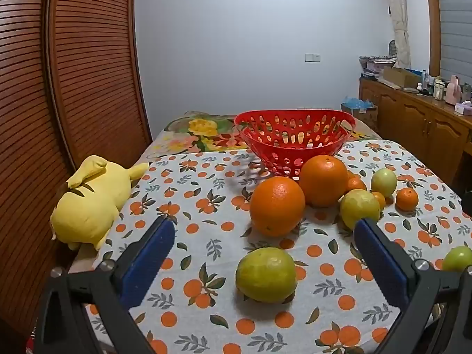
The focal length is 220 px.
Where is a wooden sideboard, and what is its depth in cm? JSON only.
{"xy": [434, 124], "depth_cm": 117.7}
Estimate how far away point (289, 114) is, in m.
0.543
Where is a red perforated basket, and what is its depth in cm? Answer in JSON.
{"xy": [295, 131], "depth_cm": 54.1}
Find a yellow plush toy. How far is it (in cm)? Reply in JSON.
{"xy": [90, 201], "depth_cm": 47.4}
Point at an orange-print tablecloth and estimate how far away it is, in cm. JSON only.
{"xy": [211, 295], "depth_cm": 21.1}
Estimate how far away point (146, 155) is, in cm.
105.1
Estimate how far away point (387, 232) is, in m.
0.278
